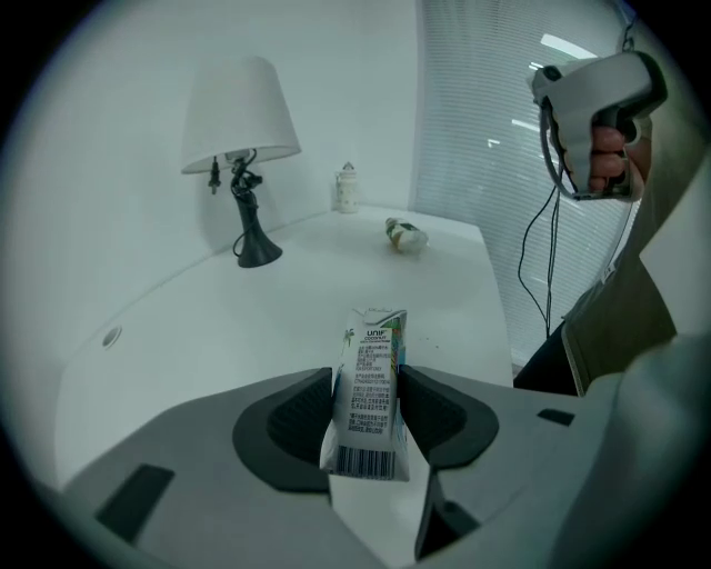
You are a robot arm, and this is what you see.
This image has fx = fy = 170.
Question: What distance separates the drink carton at x=373, y=360 from the camera? Roughly is fine.
Answer: 9 cm.

Question: What distance separates the point at x=240, y=356 from the camera? Roughly is fine.
Answer: 15 cm.

Question: What distance separates the point at x=348, y=179 from the camera? Roughly is fine.
Answer: 59 cm.

